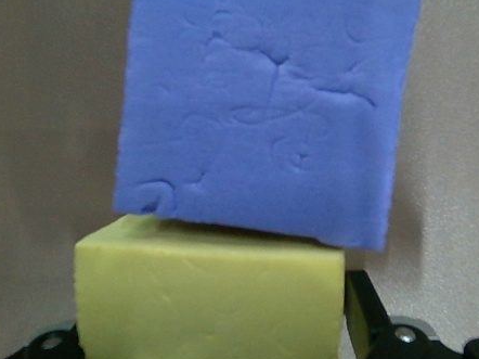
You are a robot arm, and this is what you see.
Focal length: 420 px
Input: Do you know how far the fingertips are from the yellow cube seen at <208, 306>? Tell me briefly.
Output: Straight-line range from the fingertips to the yellow cube seen at <208, 306>: 0.069 meters.
